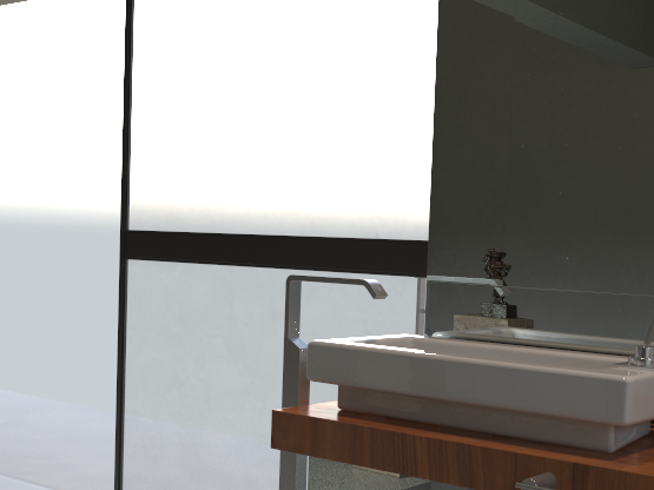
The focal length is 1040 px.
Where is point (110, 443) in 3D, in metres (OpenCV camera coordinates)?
(-1.11, 1.02, 5.42)

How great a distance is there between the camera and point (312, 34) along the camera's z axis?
5.69m

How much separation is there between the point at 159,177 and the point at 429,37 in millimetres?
1789

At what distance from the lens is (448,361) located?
6.54 ft

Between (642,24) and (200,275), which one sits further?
(200,275)

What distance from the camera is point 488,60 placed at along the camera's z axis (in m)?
2.43

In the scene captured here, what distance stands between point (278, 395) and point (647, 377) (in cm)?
376

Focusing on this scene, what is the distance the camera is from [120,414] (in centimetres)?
342

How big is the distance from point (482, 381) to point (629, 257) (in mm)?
469

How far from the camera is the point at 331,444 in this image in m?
2.10

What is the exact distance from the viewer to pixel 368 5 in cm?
548

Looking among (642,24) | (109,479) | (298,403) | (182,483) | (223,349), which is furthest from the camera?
(182,483)

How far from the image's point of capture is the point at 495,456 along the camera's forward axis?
184 cm

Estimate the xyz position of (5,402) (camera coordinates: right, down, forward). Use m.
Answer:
(-2.00, 0.99, 6.66)

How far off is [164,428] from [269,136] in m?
4.90

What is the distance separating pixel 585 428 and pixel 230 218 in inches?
159

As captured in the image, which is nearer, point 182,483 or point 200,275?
point 200,275

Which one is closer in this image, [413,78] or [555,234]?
[555,234]

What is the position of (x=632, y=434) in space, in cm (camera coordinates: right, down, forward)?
(58, 36, 192)

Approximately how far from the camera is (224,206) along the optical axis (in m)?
5.78

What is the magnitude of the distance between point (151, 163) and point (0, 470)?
2.11 meters

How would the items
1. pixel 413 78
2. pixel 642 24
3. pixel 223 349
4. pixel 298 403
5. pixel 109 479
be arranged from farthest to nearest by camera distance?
1. pixel 223 349
2. pixel 413 78
3. pixel 109 479
4. pixel 298 403
5. pixel 642 24

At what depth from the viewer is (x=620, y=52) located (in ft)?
7.19
